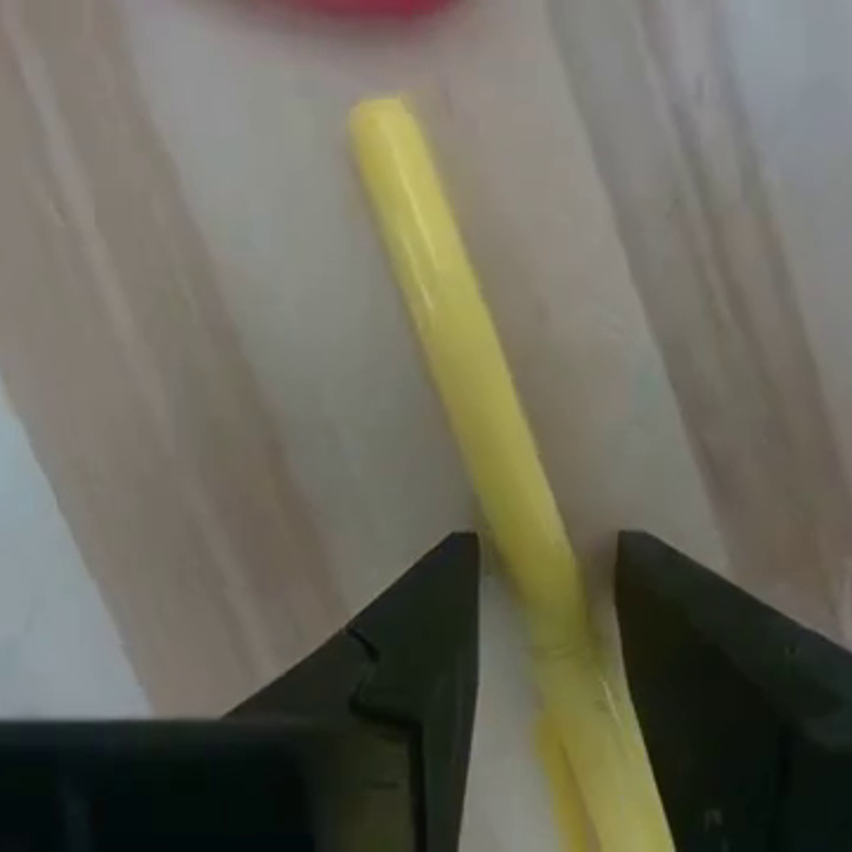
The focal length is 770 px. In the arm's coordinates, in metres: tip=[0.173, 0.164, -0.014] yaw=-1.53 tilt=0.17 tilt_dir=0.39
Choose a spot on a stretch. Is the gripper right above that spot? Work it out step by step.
Stretch: at (533, 569)
Going straight down, the gripper lands at: (549, 562)
Error right in the image ≈ -0.003 m
Error up in the image ≈ 0.000 m
Image right, in the arm's axes = (cos(yaw), sin(yaw)) = (cos(-1.53), sin(-1.53)) = (0.041, -0.999)
Image up, in the arm's axes = (-sin(yaw), cos(yaw)) = (0.999, 0.041)
Move = error right · image right + error up · image up = -0.003 · (0.041, -0.999) + 0.000 · (0.999, 0.041) = (0.000, 0.003) m
Goal = tip + move = (0.173, 0.164) + (0.000, 0.003) = (0.173, 0.167) m
Length of the move = √(0.000² + 0.003²) = 0.003 m
Lined up (within 0.02 m)? 0.003 < 0.02, so yes
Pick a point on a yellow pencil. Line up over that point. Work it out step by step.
Yellow pencil: at (453, 311)
Going straight down, the gripper lands at: (549, 562)
Error right in the image ≈ -0.014 m
Error up in the image ≈ 0.036 m
Image right, in the arm's axes = (cos(yaw), sin(yaw)) = (cos(-1.53), sin(-1.53)) = (0.041, -0.999)
Image up, in the arm's axes = (-sin(yaw), cos(yaw)) = (0.999, 0.041)
Move = error right · image right + error up · image up = -0.014 · (0.041, -0.999) + 0.036 · (0.999, 0.041) = (0.035, 0.015) m
Goal = tip + move = (0.173, 0.164) + (0.035, 0.015) = (0.208, 0.179) m
Length of the move = √(0.035² + 0.015²) = 0.038 m
Lined up before the move (within 0.02 m)? 0.038 ≥ 0.02, so no
